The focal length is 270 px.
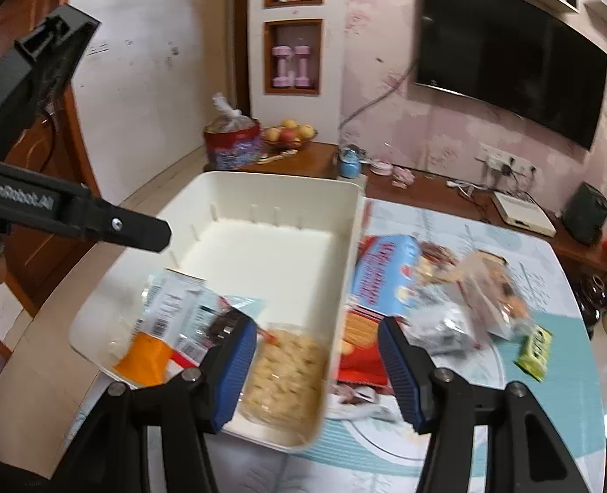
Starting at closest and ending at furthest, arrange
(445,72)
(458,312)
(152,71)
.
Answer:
1. (458,312)
2. (445,72)
3. (152,71)

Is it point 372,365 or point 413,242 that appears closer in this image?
point 372,365

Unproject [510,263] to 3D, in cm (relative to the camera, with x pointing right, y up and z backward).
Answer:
(34.7, -2.6, -35.2)

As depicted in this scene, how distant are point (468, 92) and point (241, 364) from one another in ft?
4.389

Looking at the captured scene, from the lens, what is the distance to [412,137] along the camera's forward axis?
1.193 meters

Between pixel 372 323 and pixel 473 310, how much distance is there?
4.72 inches

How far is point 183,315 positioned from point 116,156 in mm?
1894

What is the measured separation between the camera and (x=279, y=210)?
40.2cm

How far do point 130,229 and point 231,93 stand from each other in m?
3.052

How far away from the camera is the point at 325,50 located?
0.965 meters

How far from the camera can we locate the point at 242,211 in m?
0.418

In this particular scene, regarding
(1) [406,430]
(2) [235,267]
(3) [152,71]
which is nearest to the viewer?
(1) [406,430]

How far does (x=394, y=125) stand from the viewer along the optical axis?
118.9cm

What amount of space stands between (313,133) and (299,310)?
987mm

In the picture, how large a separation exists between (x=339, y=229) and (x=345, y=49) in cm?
111.6

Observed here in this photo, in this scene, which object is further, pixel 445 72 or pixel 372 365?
pixel 445 72

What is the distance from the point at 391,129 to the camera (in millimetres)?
1207

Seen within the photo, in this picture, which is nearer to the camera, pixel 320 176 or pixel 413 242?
pixel 413 242

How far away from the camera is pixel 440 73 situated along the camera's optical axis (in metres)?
0.893

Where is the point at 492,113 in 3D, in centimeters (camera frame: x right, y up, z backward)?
(91.5, 66.0, -94.5)

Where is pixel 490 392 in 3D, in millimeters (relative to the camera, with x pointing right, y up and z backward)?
(60, -48, -62)

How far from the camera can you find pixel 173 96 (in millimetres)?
1818

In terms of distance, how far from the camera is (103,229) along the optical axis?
88 mm
